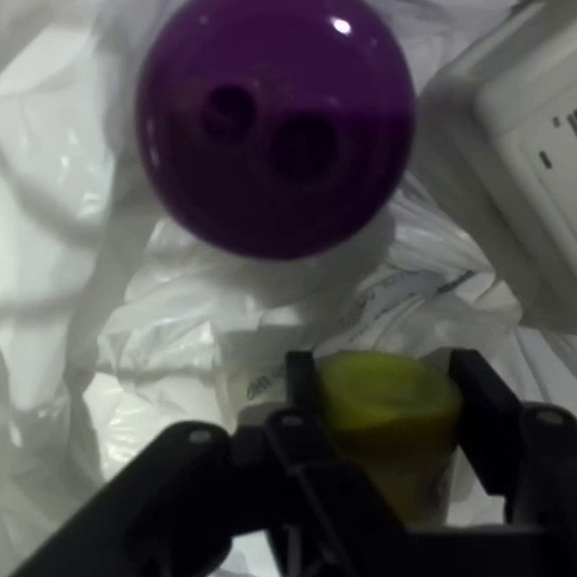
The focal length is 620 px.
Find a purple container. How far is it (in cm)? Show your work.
Location: (275, 95)
Opposite edges: (137, 129), (413, 129)
Apparent size = 413 − 137 = 276 px
True size ≈ 4.3 cm
Distance = focal length × true size / apparent size = 620 × 4.3 / 276 = 9.7 cm
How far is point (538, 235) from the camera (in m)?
0.14
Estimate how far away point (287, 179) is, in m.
0.10
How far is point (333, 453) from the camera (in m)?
0.11
